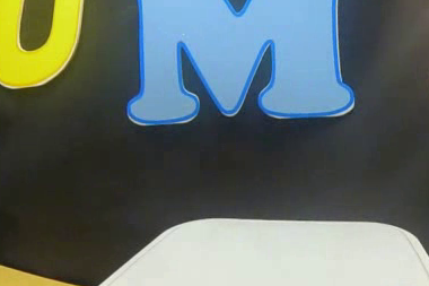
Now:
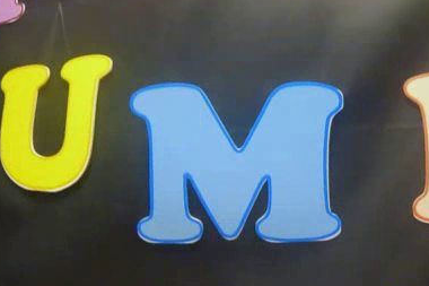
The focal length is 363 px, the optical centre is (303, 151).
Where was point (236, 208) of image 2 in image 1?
[236, 79]
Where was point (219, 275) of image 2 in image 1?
[218, 159]
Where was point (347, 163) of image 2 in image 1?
[358, 30]
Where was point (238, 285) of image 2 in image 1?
[240, 169]
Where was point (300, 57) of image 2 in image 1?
out of view
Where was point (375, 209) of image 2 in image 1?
[391, 84]
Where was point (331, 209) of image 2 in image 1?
[342, 79]
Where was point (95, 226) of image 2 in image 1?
[84, 120]
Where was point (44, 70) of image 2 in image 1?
out of view
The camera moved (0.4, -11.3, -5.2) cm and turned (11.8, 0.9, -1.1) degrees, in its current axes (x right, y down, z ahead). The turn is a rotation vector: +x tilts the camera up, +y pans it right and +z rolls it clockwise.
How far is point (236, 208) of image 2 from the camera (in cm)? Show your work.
Same point in image 1: (236, 79)
Lens distortion: too large to triangulate
Depth by eye ≈ 56.8 cm
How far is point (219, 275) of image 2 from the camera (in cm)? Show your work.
Same point in image 1: (218, 159)
Lens distortion: too large to triangulate
Depth by eye ≈ 56.4 cm
